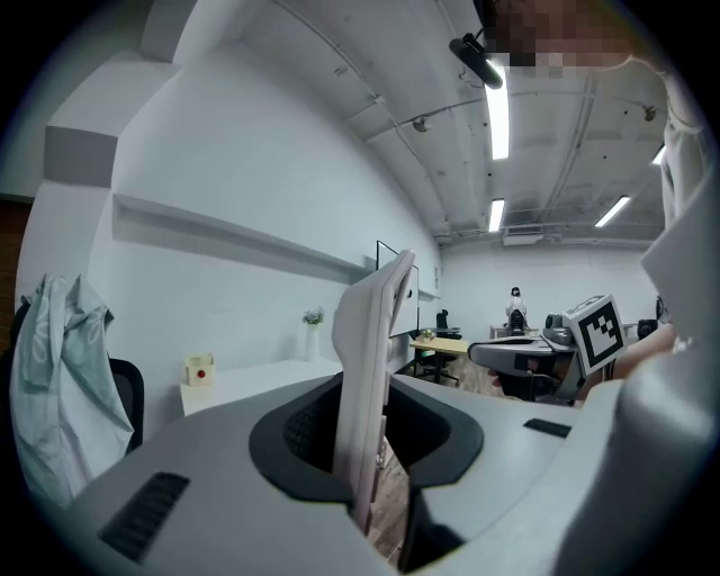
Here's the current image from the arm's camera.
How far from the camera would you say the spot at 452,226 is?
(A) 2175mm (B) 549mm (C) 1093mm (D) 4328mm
(D)

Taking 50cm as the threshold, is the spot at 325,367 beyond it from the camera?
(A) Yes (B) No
(A)

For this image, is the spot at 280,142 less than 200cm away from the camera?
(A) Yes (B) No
(A)

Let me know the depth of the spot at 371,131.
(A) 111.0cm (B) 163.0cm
(B)

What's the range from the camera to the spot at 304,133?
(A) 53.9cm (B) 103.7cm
(B)

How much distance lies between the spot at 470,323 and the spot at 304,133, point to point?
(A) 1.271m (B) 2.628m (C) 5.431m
(C)

